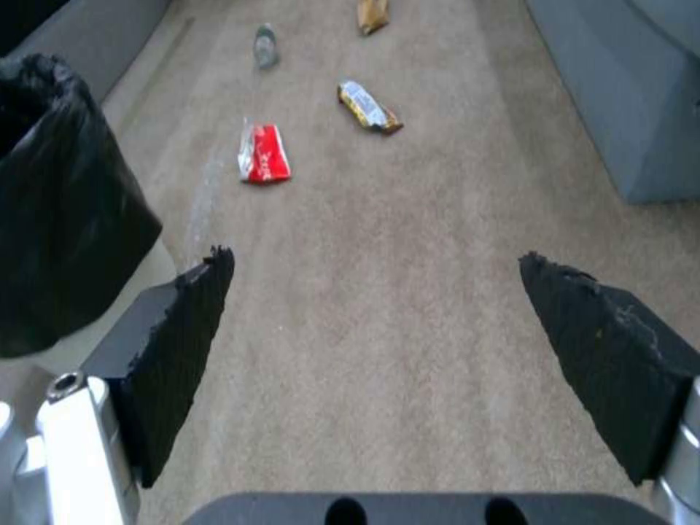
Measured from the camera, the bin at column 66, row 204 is 392 millimeters away.
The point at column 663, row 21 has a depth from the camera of 407 millimeters.
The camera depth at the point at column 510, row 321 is 464 millimeters.
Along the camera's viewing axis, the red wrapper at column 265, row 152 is 741 millimeters out.
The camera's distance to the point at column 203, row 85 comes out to 1011 millimeters.
